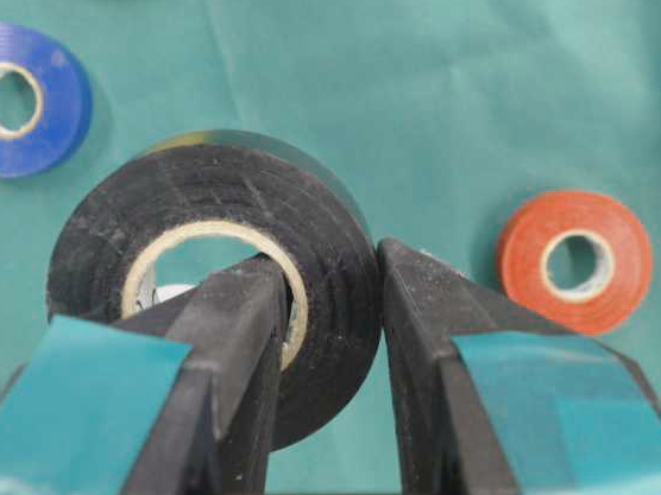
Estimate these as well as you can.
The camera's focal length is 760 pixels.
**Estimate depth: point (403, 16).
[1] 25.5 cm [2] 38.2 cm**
[2]

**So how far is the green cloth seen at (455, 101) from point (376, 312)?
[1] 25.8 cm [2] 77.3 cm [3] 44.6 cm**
[1]

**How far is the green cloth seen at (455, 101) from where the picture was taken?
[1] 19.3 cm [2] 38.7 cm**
[2]

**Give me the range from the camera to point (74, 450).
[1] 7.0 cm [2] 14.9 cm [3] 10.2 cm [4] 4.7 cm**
[1]

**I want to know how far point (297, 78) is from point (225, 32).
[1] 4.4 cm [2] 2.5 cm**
[1]

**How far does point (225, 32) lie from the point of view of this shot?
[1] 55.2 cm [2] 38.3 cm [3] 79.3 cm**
[2]

